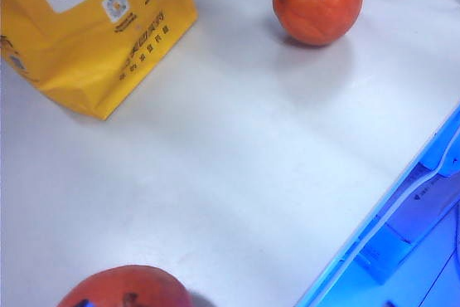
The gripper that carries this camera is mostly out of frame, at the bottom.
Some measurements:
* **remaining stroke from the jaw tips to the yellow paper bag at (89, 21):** 21.4 cm
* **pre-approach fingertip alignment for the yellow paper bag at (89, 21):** left: 12.2 cm, up: 3.2 cm
